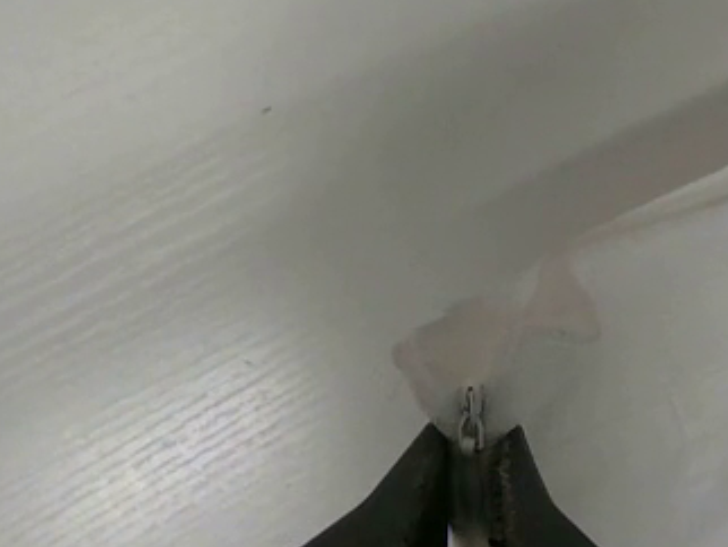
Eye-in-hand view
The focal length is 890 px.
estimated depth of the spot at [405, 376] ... 24.4 cm
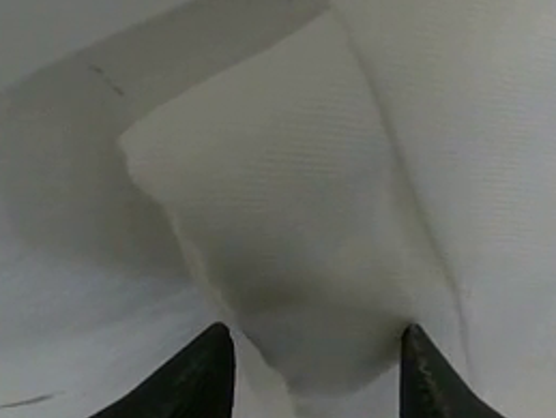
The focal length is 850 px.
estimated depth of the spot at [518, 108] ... 12.8 cm
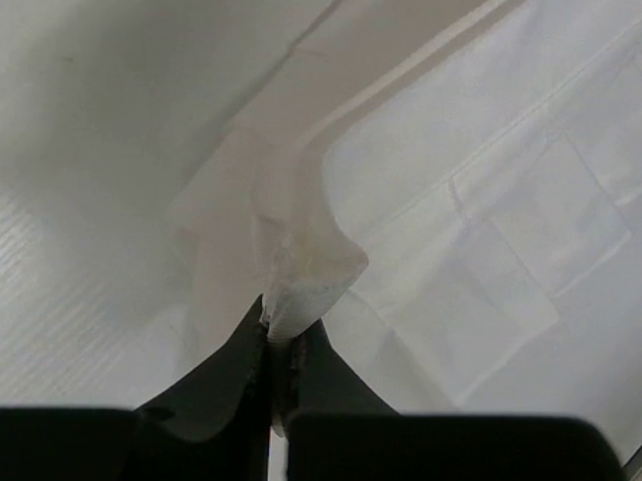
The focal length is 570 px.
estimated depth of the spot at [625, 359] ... 36.6 cm
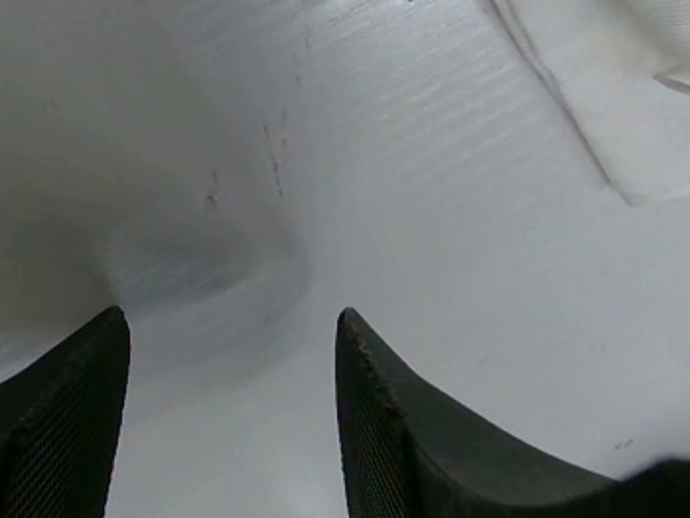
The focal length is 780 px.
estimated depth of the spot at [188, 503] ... 19.4 cm
